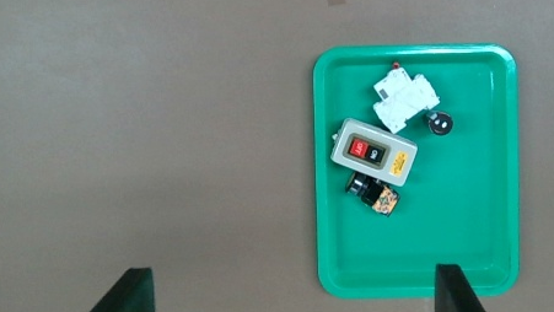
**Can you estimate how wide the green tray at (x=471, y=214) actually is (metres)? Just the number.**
0.266

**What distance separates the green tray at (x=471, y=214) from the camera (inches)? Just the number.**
25.4

